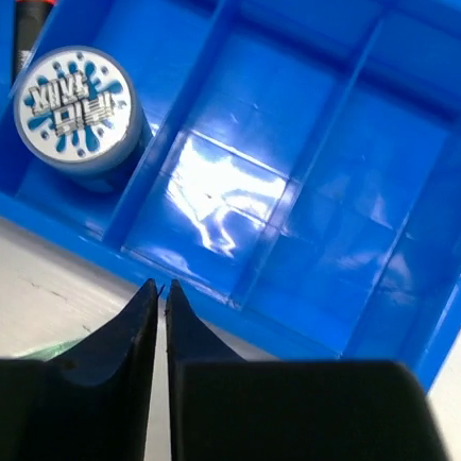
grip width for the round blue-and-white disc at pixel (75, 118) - 66 mm
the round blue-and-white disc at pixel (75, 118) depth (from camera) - 210 mm
